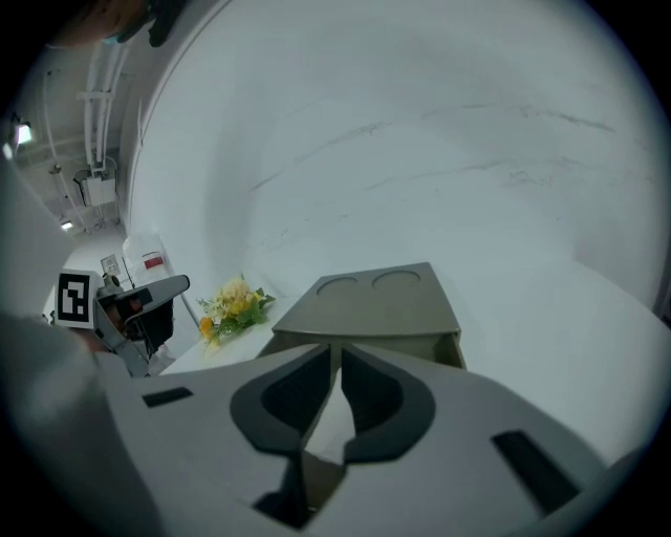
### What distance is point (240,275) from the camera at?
18.5 inches

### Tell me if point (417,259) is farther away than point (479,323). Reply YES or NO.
YES

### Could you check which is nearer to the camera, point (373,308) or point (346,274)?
Point (373,308)

